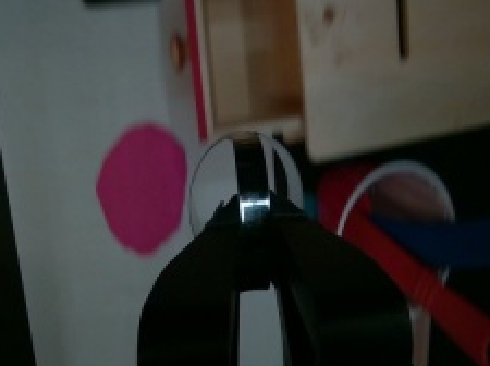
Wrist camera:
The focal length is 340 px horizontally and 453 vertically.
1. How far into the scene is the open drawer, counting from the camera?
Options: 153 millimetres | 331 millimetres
331 millimetres
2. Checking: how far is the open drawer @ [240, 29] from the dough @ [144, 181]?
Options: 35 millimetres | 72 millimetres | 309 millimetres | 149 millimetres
149 millimetres
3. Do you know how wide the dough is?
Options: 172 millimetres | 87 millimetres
87 millimetres
